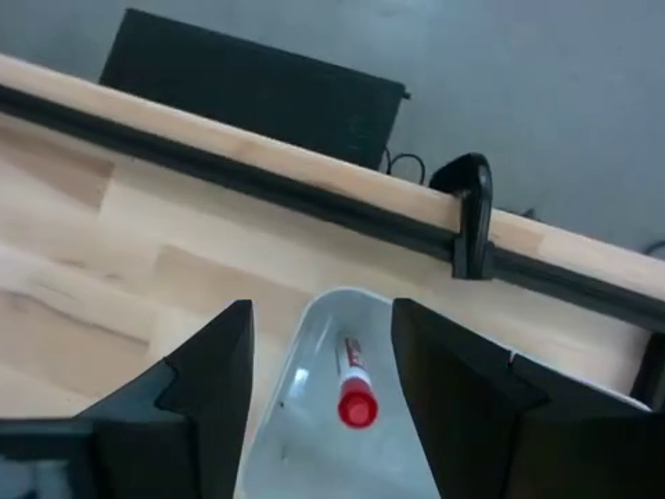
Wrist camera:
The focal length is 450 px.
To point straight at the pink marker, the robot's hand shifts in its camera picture down.
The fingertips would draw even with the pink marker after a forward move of 7.1cm.
